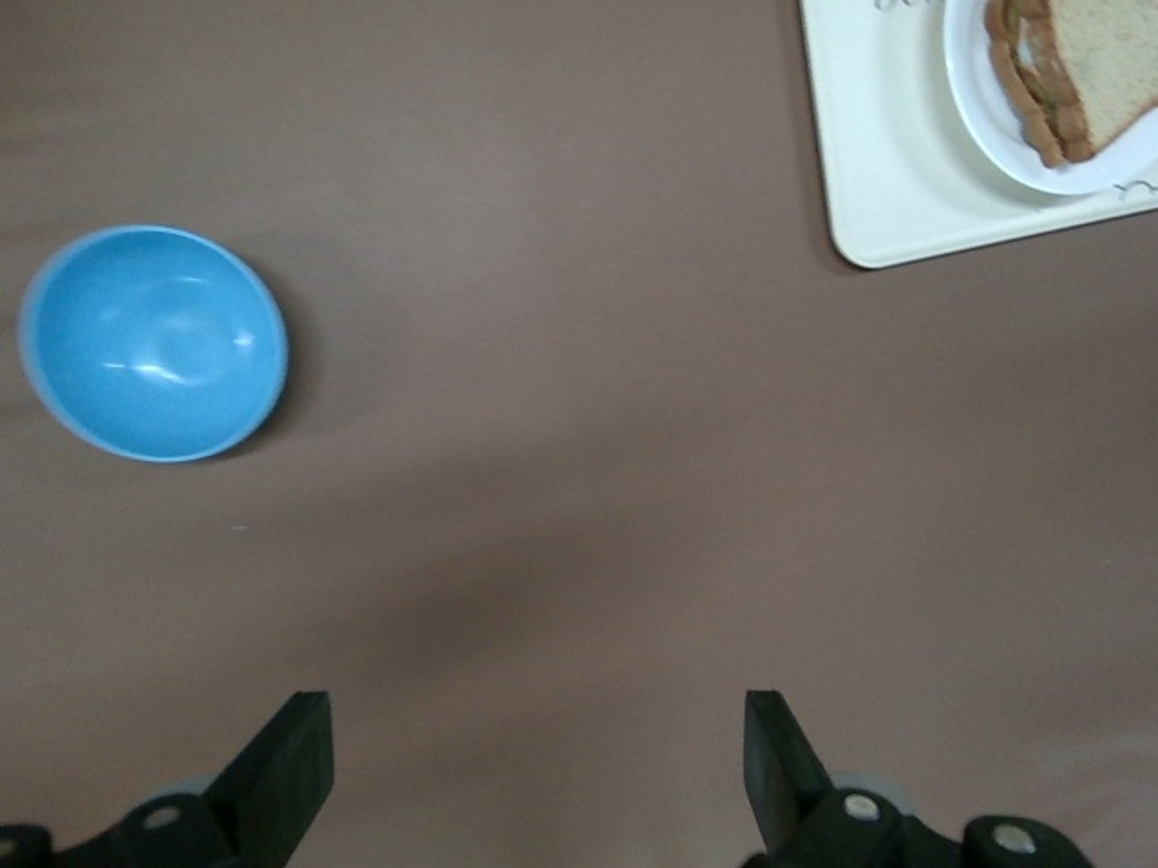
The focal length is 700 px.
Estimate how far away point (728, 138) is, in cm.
49.6
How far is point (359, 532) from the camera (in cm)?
49.0
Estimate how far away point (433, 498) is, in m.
0.496
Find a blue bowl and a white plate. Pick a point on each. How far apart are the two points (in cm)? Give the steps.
Blue bowl: at (154, 351), depth ≈ 43.3 cm
White plate: at (990, 118), depth ≈ 53.0 cm
Difference in the image plane ≈ 60.9 cm
Depth difference = 53.0 − 43.3 = 9.7 cm
Straight-line distance = √(difference in the image plane² + depth difference²) = √(60.9² + 9.7²) = 61.7 cm
